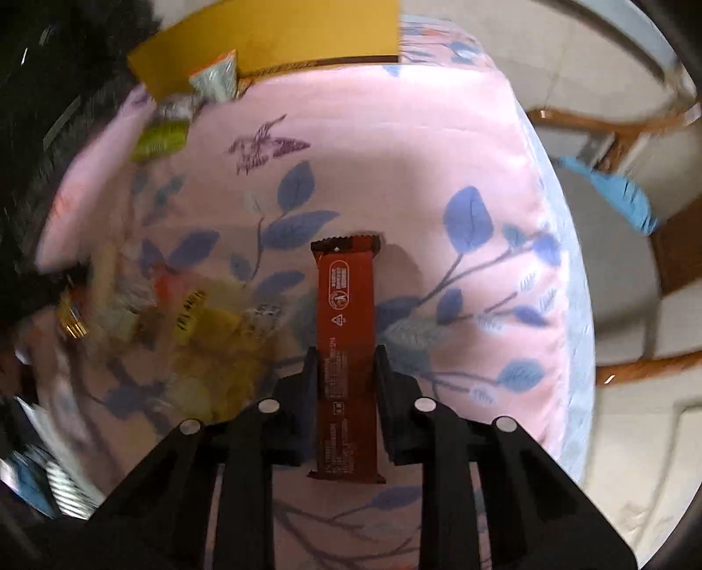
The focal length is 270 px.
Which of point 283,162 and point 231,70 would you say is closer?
point 283,162

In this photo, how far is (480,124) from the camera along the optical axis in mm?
165

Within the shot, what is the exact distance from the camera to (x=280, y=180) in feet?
0.548

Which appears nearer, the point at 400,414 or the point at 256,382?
the point at 400,414

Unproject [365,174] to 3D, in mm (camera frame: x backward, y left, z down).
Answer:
(-160, -11, -71)

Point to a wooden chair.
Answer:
(614,246)

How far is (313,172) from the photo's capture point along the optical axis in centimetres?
16.6

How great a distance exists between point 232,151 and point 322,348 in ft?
0.580

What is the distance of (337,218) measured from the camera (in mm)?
152

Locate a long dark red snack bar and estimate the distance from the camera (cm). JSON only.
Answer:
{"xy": [347, 333], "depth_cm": 11.1}

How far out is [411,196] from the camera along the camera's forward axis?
0.496 feet

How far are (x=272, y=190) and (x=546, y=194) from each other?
0.188 metres

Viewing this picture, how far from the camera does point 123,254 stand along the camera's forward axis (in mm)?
168

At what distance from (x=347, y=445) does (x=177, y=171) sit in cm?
24.5

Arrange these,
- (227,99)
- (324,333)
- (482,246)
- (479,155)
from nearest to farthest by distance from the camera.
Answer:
1. (324,333)
2. (482,246)
3. (479,155)
4. (227,99)

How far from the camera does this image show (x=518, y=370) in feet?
0.368

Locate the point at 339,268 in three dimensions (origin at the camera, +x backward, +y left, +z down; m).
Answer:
(-0.120, 0.004, -0.008)

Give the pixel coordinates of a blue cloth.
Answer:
[614,193]

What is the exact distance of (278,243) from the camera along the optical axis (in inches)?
5.95

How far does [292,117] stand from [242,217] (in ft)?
0.337
